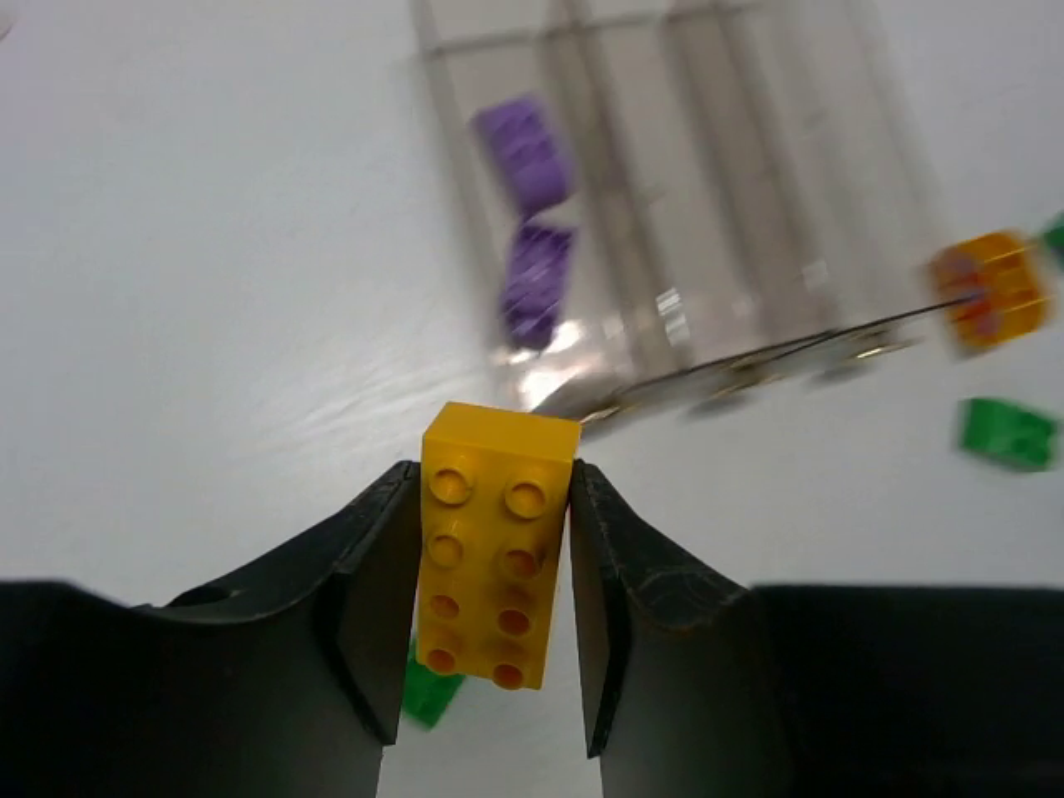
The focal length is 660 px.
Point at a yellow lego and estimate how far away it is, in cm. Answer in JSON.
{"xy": [496, 466], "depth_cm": 13.2}
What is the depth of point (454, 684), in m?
0.311
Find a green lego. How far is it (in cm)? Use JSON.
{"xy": [1006, 433], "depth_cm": 36.8}
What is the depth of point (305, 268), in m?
0.344
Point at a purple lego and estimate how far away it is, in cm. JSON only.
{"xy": [534, 167], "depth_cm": 34.6}
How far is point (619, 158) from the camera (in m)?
0.377
